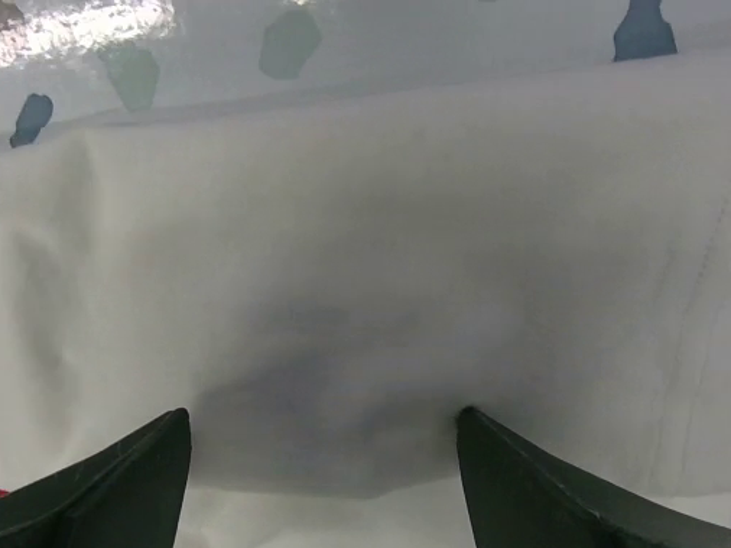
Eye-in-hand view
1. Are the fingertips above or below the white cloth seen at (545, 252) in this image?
below
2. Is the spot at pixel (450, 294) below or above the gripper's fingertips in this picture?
above
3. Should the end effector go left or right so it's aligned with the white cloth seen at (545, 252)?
right
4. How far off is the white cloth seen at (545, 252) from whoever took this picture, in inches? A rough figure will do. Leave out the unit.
5
